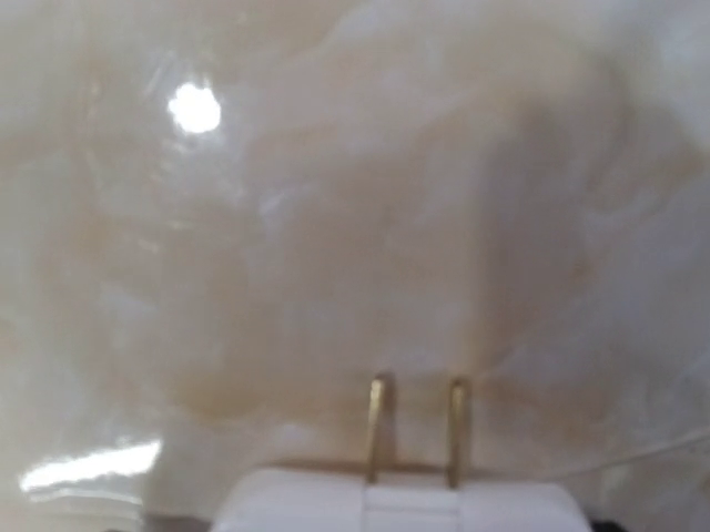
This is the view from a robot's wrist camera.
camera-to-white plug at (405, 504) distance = 8 centimetres
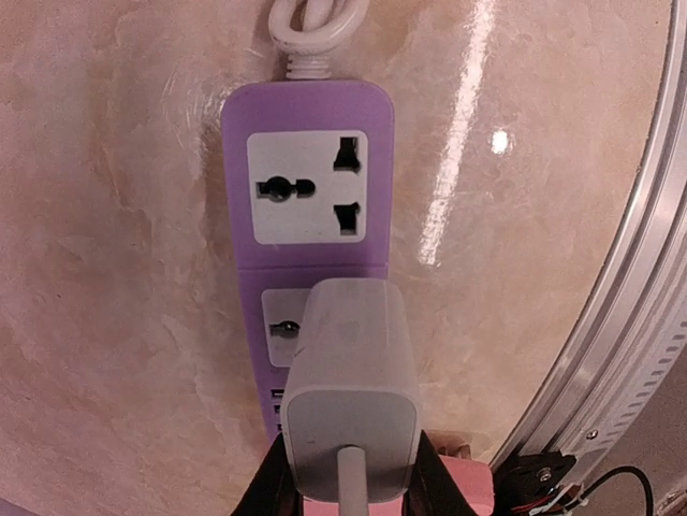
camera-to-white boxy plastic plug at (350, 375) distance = 7 centimetres
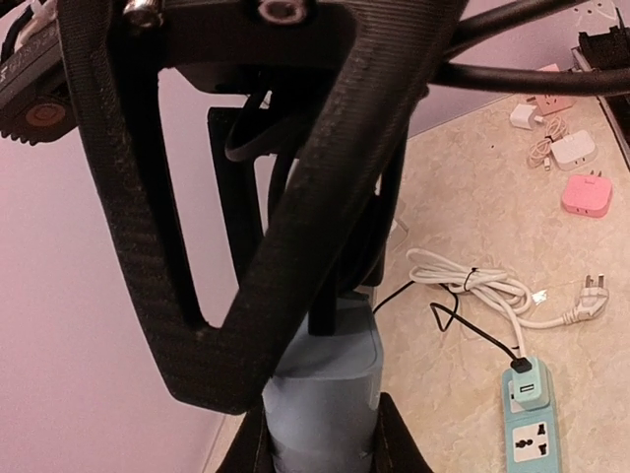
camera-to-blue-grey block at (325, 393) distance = 7 centimetres
